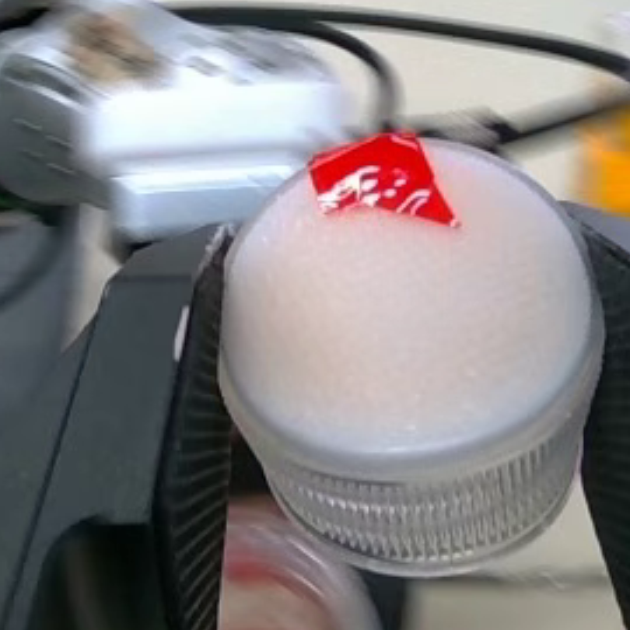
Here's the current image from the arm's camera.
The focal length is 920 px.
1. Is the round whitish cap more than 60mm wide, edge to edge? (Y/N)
N.
